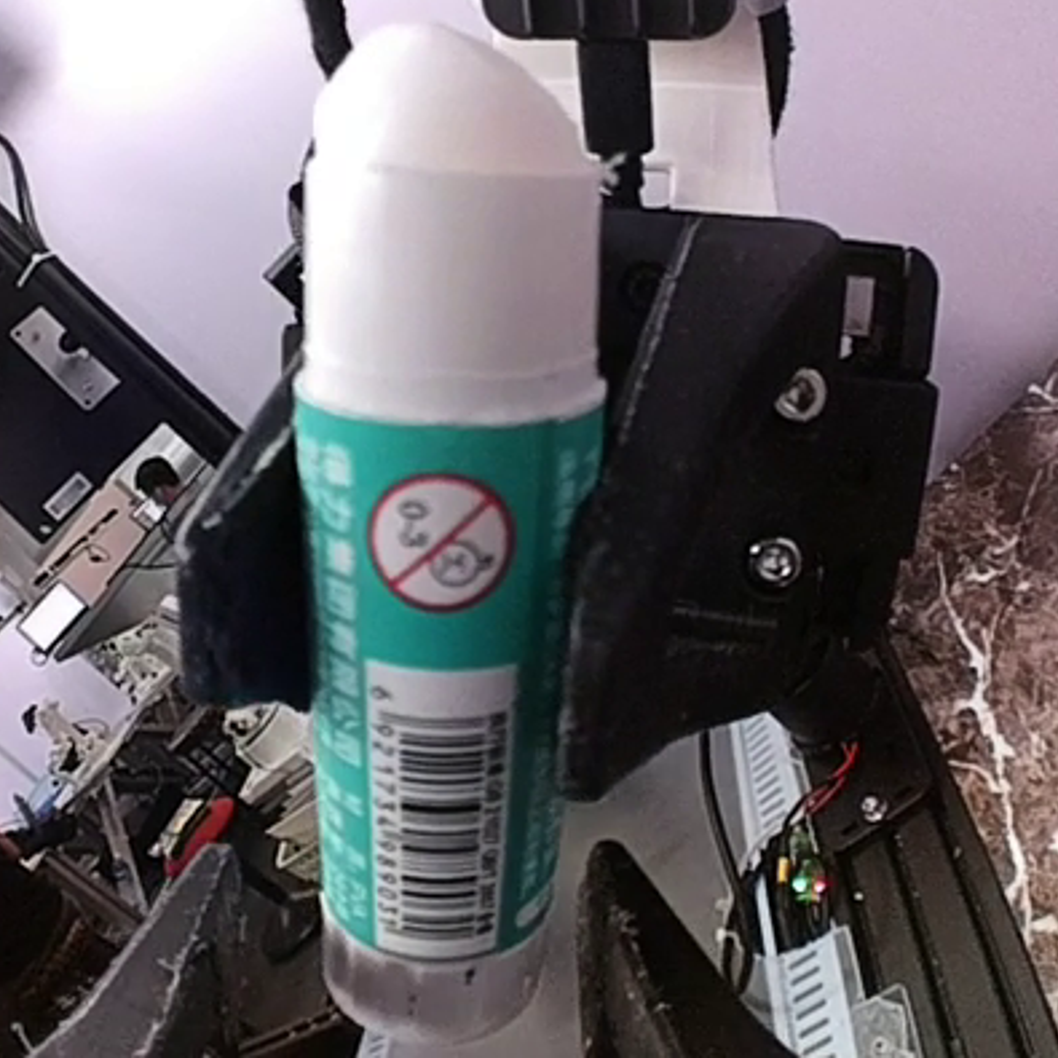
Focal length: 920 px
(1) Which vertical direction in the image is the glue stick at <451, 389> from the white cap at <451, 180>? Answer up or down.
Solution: Down
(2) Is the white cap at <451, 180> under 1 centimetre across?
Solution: No
